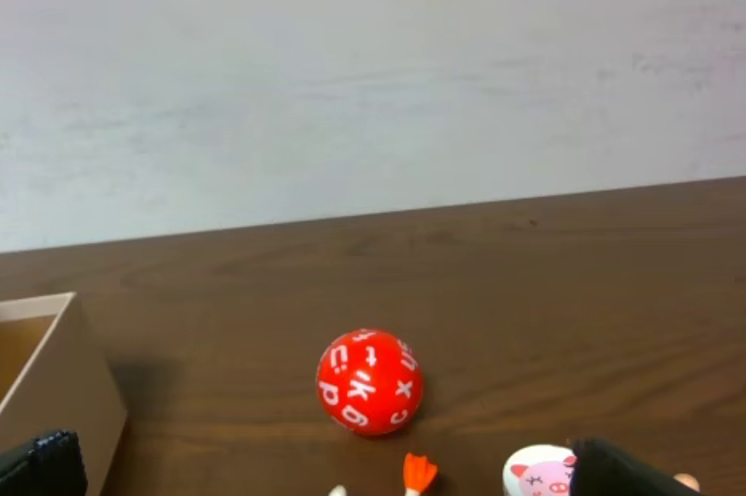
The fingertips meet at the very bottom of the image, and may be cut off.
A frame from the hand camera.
depth reading for the red ball (mm) ... 283
required lateral move for the red ball ... right
